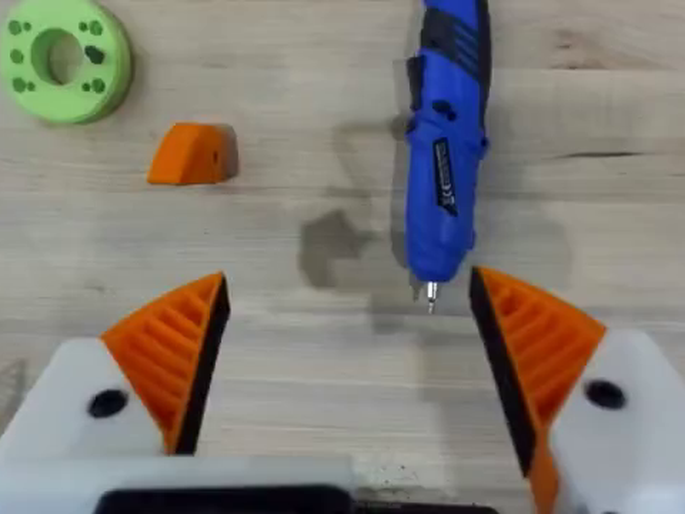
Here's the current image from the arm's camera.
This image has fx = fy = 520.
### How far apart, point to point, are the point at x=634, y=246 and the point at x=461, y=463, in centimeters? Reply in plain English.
The distance separating the point at x=634, y=246 and the point at x=461, y=463 is roughly 21.1 cm.

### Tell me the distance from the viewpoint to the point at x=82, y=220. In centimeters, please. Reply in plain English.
Looking through the camera, the point at x=82, y=220 is about 39.8 cm away.

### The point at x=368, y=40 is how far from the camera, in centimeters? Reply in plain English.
The camera sees the point at x=368, y=40 at a depth of 36.4 cm.

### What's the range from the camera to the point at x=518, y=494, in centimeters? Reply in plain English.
In this image, the depth of the point at x=518, y=494 is roughly 41.9 cm.

